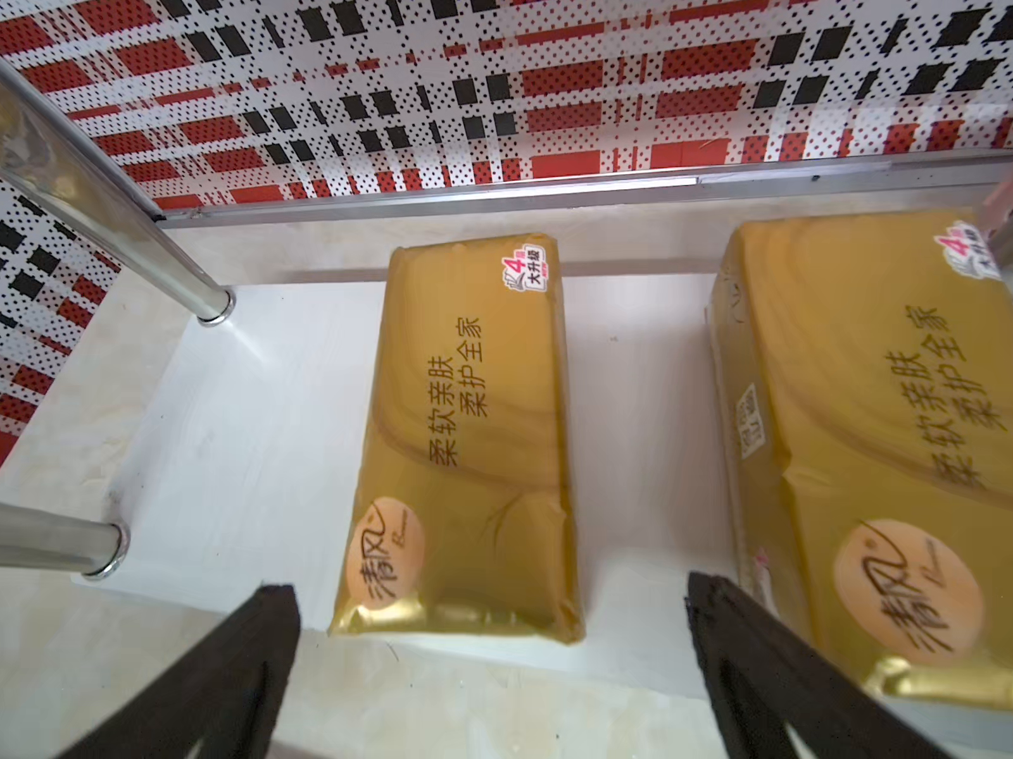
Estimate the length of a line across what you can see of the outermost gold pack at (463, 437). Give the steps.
Real size: about 14.6 cm
Opposite edges: (456, 632), (472, 240)
Apparent size = sqrt((472 - 456)^2 + (632 - 240)^2) = 392 px
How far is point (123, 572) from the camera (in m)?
0.240
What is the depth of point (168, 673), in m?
0.069
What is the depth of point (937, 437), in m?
0.124
